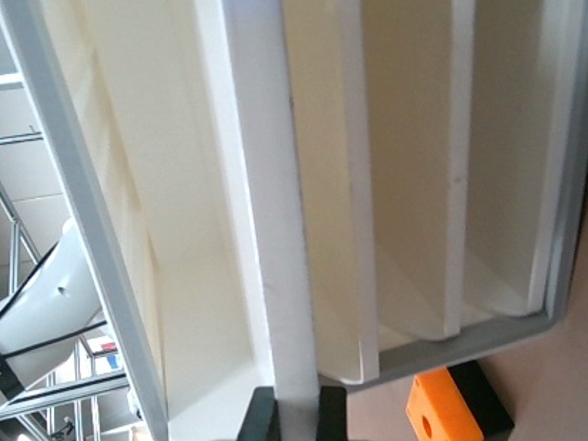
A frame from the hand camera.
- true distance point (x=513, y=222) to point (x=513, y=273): 4.0cm.
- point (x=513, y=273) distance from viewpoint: 39.1cm.
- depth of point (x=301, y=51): 27.4cm.
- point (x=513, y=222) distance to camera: 37.8cm.
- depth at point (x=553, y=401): 41.0cm.
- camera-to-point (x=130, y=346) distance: 29.3cm.
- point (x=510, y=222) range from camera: 37.9cm.
